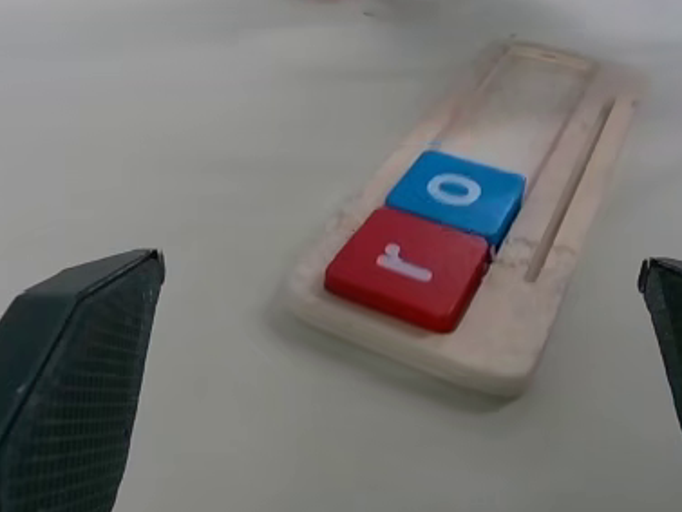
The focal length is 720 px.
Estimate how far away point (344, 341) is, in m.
0.154
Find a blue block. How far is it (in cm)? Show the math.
Pixel: (460, 194)
Edges: (408, 173), (516, 215)
Size in the image = sqrt((516 - 408)^2 + (215 - 173)^2) = 116 px
Actual size: about 3.0 cm
Depth = focal length * actual size / size in the image = 720 * 3.0 / 116 = 18.6 cm
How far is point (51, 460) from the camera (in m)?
0.064
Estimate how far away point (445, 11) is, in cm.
30.0
